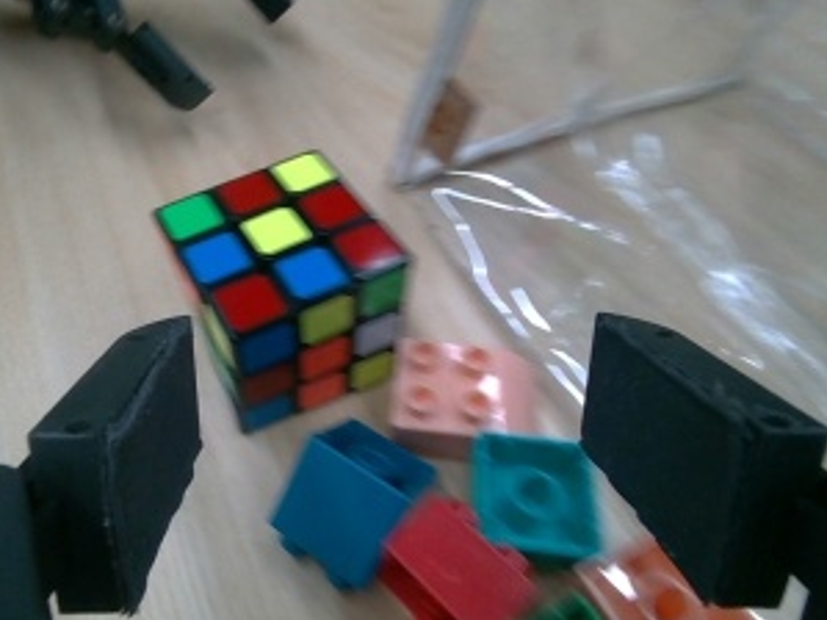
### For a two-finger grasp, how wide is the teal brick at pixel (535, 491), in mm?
33 millimeters or so.

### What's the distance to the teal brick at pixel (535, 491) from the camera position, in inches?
It's about 6.5 inches away.

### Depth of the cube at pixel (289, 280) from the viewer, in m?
The camera is 0.160 meters from the cube at pixel (289, 280).

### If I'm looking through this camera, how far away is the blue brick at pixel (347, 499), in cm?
15.6 centimeters from the camera.

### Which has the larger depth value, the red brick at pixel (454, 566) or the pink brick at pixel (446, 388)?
It's the pink brick.

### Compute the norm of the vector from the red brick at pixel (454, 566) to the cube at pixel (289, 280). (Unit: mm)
Best guess: 81 millimeters.

